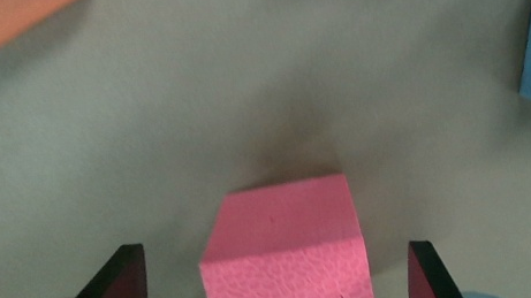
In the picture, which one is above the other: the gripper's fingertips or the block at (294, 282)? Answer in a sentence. The gripper's fingertips appear above the block at (294, 282) in the picture.
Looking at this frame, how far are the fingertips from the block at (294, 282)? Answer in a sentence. The separation between the fingertips and the block at (294, 282) measures 1.3 centimetres.
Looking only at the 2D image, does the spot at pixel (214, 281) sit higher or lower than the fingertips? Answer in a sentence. In the 2D image, the spot at pixel (214, 281) appears lower than the fingertips.
